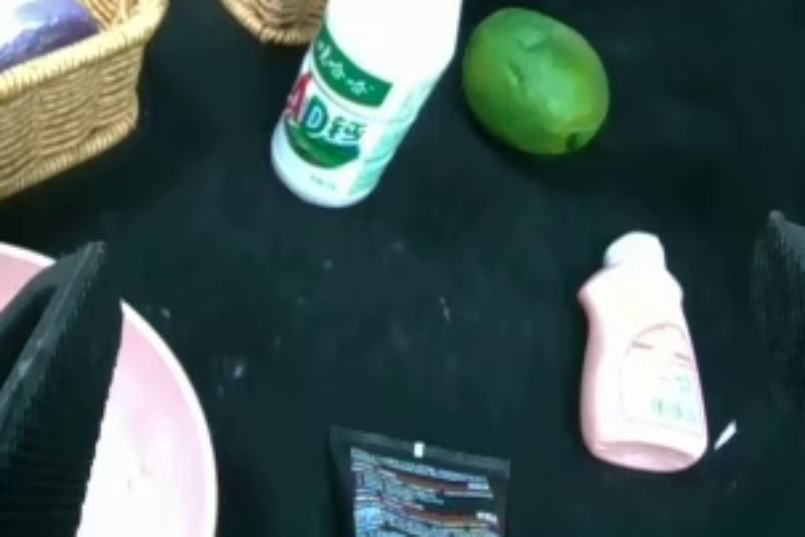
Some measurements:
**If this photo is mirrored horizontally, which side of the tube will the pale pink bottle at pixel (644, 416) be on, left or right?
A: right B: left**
B: left

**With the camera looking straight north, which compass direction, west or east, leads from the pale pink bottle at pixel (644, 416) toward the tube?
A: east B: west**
B: west

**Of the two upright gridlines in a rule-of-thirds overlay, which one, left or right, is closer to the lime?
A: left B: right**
B: right

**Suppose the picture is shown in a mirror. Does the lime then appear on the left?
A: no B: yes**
B: yes

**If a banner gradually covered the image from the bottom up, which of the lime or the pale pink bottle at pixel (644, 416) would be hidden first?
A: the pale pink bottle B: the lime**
A: the pale pink bottle

